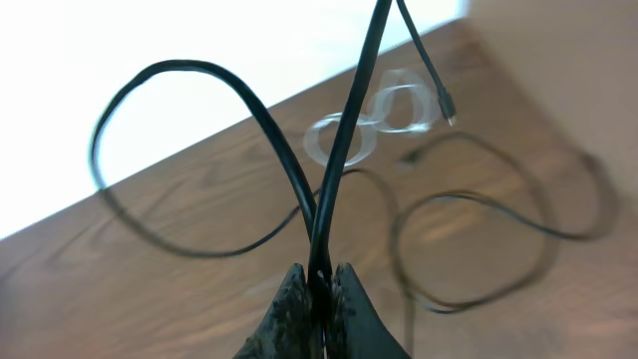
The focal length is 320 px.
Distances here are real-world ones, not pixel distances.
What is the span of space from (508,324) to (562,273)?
0.10m

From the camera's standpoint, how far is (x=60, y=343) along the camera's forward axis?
53.6 cm

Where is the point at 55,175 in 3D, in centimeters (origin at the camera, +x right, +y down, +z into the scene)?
(-46.0, -0.5, 56.6)

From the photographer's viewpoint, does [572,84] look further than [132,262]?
No

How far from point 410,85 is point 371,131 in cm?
11.5

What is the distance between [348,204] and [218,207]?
0.23m

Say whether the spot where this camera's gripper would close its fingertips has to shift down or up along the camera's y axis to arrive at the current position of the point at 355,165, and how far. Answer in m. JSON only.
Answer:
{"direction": "up", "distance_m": 0.057}

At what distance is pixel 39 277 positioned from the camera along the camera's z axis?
1.955 ft

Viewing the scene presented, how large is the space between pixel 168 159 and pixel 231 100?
0.18m

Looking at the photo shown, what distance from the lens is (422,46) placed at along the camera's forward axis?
611 mm

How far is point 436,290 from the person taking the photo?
44.8 cm

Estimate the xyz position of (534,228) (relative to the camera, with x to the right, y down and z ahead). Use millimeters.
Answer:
(307, 71, 450)

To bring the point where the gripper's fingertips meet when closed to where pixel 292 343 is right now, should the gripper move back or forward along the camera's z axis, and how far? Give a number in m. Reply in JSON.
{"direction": "back", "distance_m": 0.032}

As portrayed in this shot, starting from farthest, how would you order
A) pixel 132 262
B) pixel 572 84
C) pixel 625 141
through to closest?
pixel 132 262, pixel 572 84, pixel 625 141

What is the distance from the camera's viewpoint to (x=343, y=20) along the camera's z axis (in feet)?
1.72

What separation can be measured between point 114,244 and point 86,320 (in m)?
0.13

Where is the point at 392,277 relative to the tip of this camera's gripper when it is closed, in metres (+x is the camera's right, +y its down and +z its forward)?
(0.110, 0.109, 0.371)

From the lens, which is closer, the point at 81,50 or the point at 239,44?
the point at 81,50

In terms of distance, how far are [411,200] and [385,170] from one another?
0.07m

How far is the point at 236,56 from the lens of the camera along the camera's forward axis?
1.650ft

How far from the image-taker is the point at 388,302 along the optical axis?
0.46m

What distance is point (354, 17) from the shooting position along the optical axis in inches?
20.69

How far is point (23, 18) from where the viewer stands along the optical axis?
1.167 ft

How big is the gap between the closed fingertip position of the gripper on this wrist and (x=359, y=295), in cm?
1.9

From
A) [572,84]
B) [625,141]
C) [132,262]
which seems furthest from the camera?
[132,262]

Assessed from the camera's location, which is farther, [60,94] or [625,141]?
[60,94]

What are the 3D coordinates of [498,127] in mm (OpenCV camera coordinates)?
(295, -82, 518)
